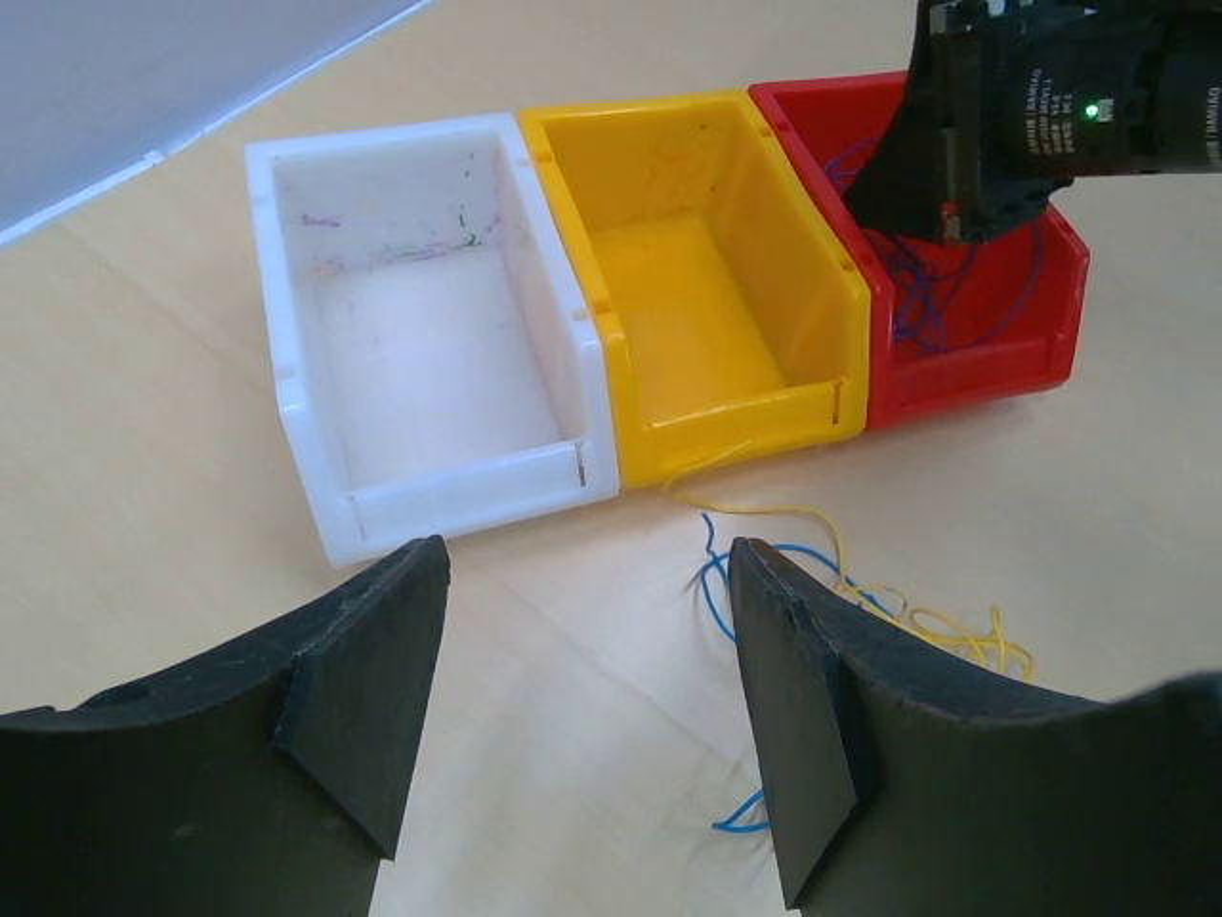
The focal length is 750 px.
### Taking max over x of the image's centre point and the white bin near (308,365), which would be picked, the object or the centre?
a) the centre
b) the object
a

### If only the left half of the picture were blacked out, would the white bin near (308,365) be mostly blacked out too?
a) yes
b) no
a

